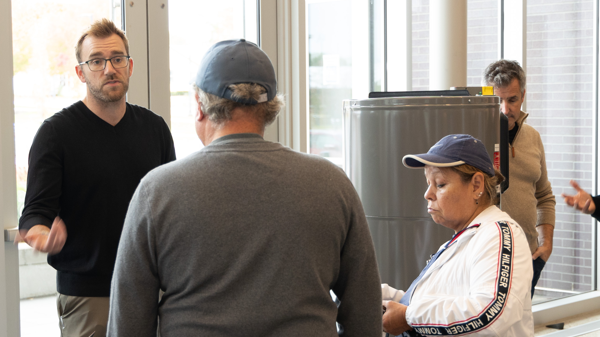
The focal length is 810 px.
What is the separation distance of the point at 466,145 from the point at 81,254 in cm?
133

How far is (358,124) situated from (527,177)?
2.83 feet

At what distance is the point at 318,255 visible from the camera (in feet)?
4.94

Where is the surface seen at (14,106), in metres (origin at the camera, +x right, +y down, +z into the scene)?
(-1.32, -0.29, 3.70)

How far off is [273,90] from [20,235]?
3.96 ft

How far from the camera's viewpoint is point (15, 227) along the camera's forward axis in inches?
143

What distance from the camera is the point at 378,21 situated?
5680mm

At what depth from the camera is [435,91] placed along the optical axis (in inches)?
131

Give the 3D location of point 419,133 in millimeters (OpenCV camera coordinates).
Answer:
(470, -138, 3277)

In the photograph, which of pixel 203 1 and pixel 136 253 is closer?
pixel 136 253

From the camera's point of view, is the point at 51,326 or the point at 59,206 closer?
the point at 59,206

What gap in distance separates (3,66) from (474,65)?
12.2 ft

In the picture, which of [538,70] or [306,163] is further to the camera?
[538,70]

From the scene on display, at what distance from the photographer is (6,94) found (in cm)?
361

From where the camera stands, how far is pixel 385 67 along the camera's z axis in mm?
5647

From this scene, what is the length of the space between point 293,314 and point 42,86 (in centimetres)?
274

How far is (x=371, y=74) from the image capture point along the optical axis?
5.65 m

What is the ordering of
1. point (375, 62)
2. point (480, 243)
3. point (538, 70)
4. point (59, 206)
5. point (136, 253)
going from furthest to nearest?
point (538, 70), point (375, 62), point (59, 206), point (480, 243), point (136, 253)

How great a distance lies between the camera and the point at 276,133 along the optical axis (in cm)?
474

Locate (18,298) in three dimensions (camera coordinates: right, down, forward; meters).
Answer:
(-1.30, 0.60, 3.64)

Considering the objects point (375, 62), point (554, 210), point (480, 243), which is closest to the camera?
point (480, 243)

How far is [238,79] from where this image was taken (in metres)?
1.52

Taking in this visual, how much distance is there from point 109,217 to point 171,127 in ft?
5.54
